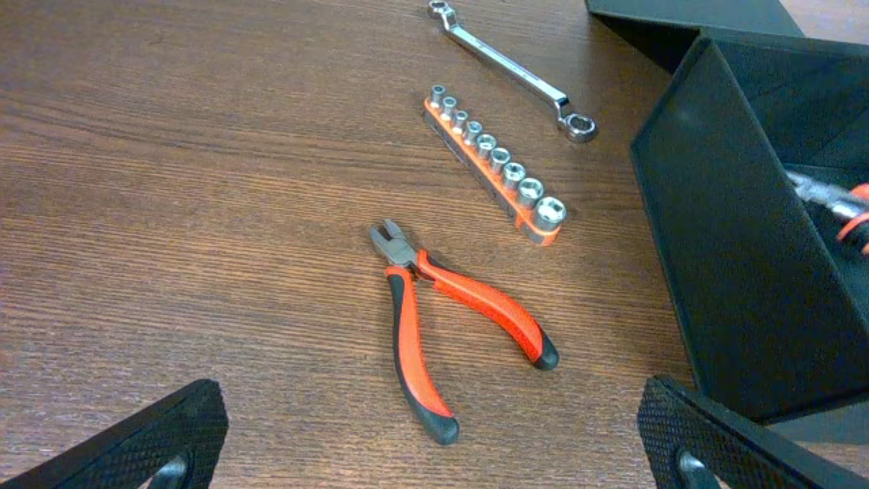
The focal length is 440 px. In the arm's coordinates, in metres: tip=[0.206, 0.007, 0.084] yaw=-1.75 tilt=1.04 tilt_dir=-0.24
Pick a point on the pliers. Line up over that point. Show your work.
Pliers: pixel (412, 262)
Where the gripper would land: (406, 462)
Error right in the picture ~ -0.003 m
Error up in the picture ~ 0.087 m
Picture right, in the arm's axes = (cos(yaw), sin(yaw)) = (cos(-1.75), sin(-1.75)) = (-0.178, -0.984)
Picture up, in the arm's axes = (-sin(yaw), cos(yaw)) = (0.984, -0.178)
Move = error right * picture right + error up * picture up = -0.003 * (-0.178, -0.984) + 0.087 * (0.984, -0.178) = (0.086, -0.013) m
New position = tip + move = (0.206, 0.007) + (0.086, -0.013) = (0.292, -0.006) m
Distance to move = sqrt(0.086**2 + (-0.013)**2) = 0.087 m
Lined up already (within 0.02 m)? 0.087 >= 0.02, so no
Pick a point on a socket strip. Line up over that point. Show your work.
Socket strip: pixel (535, 211)
Where the gripper would land: (406, 462)
Error right in the picture ~ 0.061 m
Error up in the picture ~ 0.119 m
Picture right, in the arm's axes = (cos(yaw), sin(yaw)) = (cos(-1.75), sin(-1.75)) = (-0.178, -0.984)
Picture up, in the arm's axes = (-sin(yaw), cos(yaw)) = (0.984, -0.178)
Move = error right * picture right + error up * picture up = 0.061 * (-0.178, -0.984) + 0.119 * (0.984, -0.178) = (0.106, -0.081) m
New position = tip + move = (0.206, 0.007) + (0.106, -0.081) = (0.312, -0.074) m
Distance to move = sqrt(0.106**2 + (-0.081)**2) = 0.133 m
Lined up already (within 0.02 m)? 0.133 >= 0.02, so no
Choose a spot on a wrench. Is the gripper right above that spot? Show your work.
Wrench: pixel (577, 124)
Where the gripper would land: (406, 462)
Error right in the picture ~ 0.102 m
Error up in the picture ~ 0.204 m
Picture right, in the arm's axes = (cos(yaw), sin(yaw)) = (cos(-1.75), sin(-1.75)) = (-0.178, -0.984)
Picture up, in the arm's axes = (-sin(yaw), cos(yaw)) = (0.984, -0.178)
Move = error right * picture right + error up * picture up = 0.102 * (-0.178, -0.984) + 0.204 * (0.984, -0.178) = (0.183, -0.137) m
New position = tip + move = (0.206, 0.007) + (0.183, -0.137) = (0.389, -0.130) m
Distance to move = sqrt(0.183**2 + (-0.137)**2) = 0.229 m
Lined up (within 0.02 m)? 0.229 >= 0.02, so no
